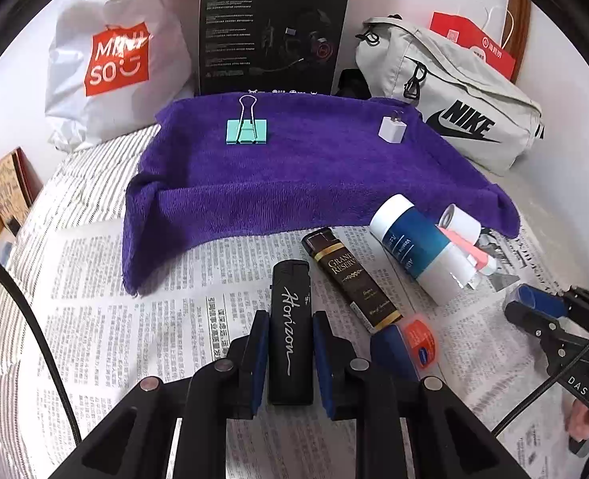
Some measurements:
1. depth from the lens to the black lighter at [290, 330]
11.2 cm
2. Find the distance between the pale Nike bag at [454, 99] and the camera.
26.9 cm
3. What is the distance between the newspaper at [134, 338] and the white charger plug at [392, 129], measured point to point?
33.5 cm
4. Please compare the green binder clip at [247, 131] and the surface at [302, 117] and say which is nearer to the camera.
the green binder clip at [247, 131]
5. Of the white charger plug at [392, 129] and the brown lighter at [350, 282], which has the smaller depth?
the brown lighter
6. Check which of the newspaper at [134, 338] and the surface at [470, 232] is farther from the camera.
the surface at [470, 232]
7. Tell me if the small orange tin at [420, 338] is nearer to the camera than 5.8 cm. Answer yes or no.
no
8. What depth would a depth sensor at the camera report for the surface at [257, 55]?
27.9 cm
